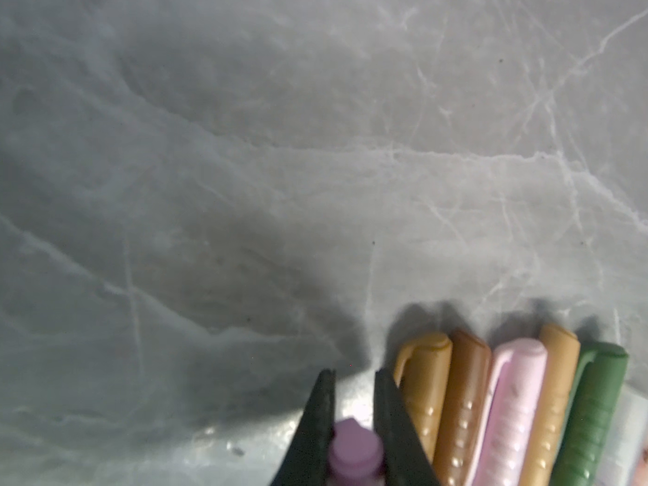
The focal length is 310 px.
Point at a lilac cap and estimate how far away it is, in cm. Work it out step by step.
Position in the image: (357, 454)
Opposite edges: (328, 451), (383, 451)
Size in the image = 383 − 328 = 55 px
Physical size ≈ 1.1 cm
Distance = focal length × physical size / size in the image = 310 × 1.1 / 55 = 6.2 cm
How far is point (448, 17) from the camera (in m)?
0.10
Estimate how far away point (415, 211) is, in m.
0.10
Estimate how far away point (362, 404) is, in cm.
10.4
